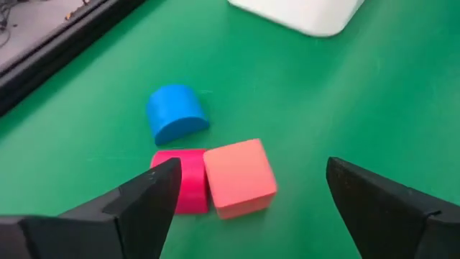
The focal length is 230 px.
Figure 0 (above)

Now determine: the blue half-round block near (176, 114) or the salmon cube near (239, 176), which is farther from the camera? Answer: The blue half-round block
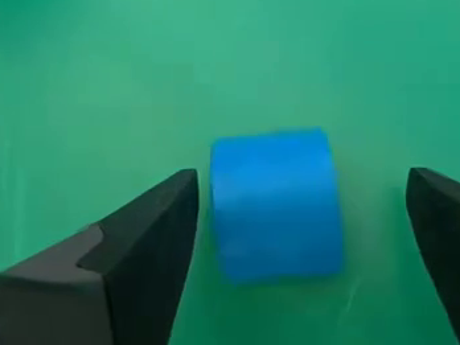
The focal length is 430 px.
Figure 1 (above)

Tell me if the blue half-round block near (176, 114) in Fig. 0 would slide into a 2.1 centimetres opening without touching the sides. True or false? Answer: False
